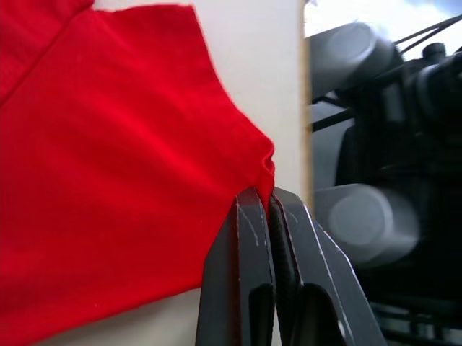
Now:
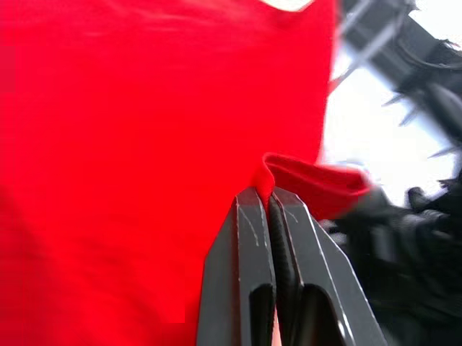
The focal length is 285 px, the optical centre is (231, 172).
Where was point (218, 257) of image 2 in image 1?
on the gripper
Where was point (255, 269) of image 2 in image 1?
on the gripper
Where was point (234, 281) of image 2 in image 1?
on the gripper
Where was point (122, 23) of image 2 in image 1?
out of view
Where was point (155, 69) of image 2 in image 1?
out of view
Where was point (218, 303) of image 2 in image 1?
on the gripper
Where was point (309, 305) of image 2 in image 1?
on the gripper
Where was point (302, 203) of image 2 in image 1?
on the gripper
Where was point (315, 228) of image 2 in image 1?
on the gripper
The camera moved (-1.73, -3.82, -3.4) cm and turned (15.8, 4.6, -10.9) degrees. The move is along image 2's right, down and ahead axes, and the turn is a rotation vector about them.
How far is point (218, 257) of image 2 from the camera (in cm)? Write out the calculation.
In image 1: it moves with the camera, so can't triangulate
Depth by eye ≈ 6.5 cm
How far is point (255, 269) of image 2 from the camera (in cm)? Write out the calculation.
In image 1: it moves with the camera, so can't triangulate
Depth by eye ≈ 6.0 cm
